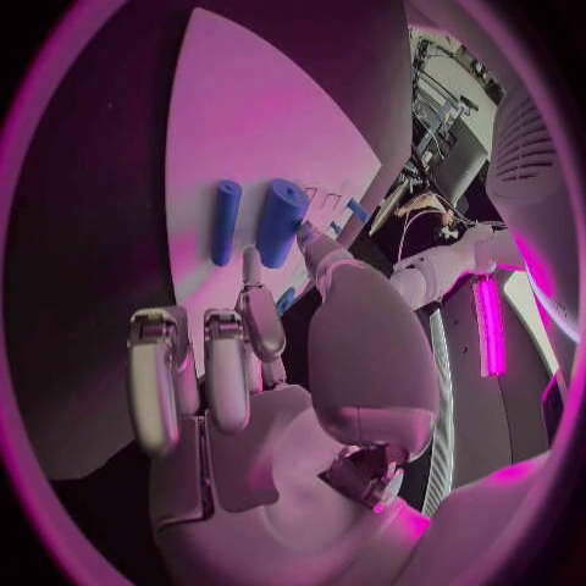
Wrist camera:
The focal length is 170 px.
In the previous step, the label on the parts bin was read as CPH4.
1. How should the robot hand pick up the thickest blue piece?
Close the fingers and thumb evenly around its sides and lift it straight away from the surface without knocking its neighbours.
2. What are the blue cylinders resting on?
a pale, flat board
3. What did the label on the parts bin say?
CPH4
4. what depth is the thinner blue cylinder at [225, 220] at
[mm]
92 millimeters
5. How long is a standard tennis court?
A standard tennis court is about 23.8 metres (78 feet) long.
6. What's the depth of the point at [275, 281] in this frame? [mm]
273 millimeters
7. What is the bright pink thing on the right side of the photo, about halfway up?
It is a glowing strip of light.
8. Looking at this photo, what's the depth of the thick blue cylinder at [282, 220]? [mm]
121 millimeters
9. How far does the camera sit from the point at [309, 162]? [mm]
134 millimeters
